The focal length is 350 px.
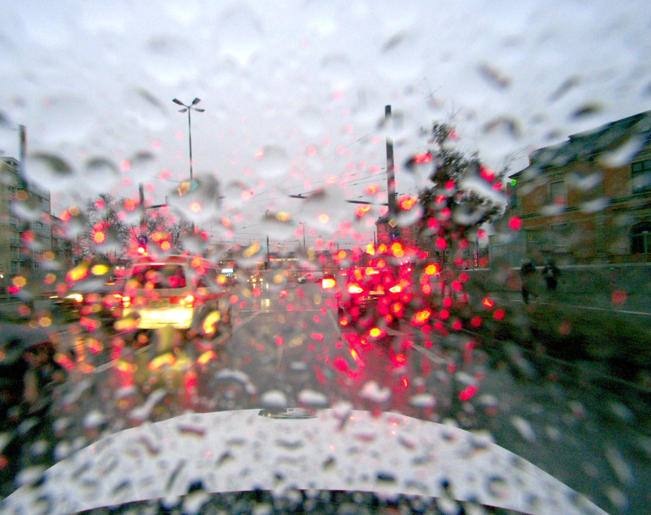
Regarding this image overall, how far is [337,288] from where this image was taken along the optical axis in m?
12.1

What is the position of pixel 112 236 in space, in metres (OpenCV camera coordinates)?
(-11.22, -1.12, 17.39)

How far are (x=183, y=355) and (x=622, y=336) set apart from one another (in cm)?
808

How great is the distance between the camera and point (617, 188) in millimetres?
33025

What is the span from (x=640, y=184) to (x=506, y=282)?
18240 millimetres

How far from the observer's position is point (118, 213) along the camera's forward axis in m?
17.5

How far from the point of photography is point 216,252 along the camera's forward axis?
63.5 feet

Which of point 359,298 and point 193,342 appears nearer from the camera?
point 193,342

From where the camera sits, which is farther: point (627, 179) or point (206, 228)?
point (627, 179)

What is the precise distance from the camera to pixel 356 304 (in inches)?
469

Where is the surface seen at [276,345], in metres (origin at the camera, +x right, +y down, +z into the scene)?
(-1.11, 1.89, 7.55)

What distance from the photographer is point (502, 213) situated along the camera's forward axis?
457 inches

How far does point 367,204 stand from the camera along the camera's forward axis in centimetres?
2054

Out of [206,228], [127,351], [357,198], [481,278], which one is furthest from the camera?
[481,278]

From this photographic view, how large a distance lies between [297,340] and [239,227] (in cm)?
1283

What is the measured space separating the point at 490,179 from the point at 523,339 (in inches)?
224

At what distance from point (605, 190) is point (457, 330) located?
1263 inches

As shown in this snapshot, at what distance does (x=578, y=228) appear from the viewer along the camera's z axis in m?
35.9

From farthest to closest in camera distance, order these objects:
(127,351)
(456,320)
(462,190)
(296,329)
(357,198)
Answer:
1. (357,198)
2. (462,190)
3. (456,320)
4. (296,329)
5. (127,351)

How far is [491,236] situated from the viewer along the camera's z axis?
3306 cm

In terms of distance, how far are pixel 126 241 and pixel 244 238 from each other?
630cm

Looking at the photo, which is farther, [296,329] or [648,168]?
[648,168]

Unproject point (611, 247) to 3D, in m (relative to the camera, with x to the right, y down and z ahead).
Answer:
(23.65, -0.75, 33.25)
